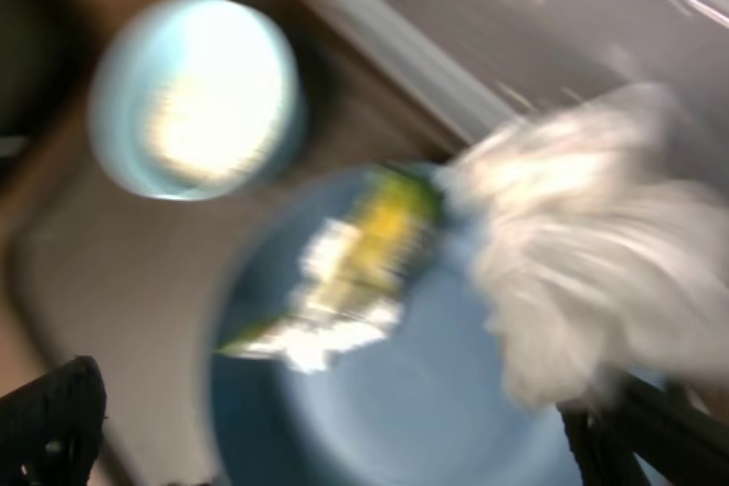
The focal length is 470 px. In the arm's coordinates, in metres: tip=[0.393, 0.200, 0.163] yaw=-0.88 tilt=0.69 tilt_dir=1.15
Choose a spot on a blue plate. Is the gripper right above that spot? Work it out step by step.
Blue plate: pixel (413, 402)
Where the gripper would land: (430, 342)
Error right in the image ~ -0.010 m
Error up in the image ~ -0.032 m
Image right, in the arm's axes = (cos(yaw), sin(yaw)) = (cos(-0.88), sin(-0.88)) = (0.637, -0.771)
Image up, in the arm's axes = (-sin(yaw), cos(yaw)) = (0.771, 0.637)
Move = error right * image right + error up * image up = -0.010 * (0.637, -0.771) + (-0.032) * (0.771, 0.637) = (-0.031, -0.013) m
Goal = tip + move = (0.393, 0.200) + (-0.031, -0.013) = (0.362, 0.187) m
Distance to move = sqrt((-0.031)**2 + (-0.013)**2) = 0.034 m
Lined up (within 0.02 m)? 0.034 >= 0.02, so no
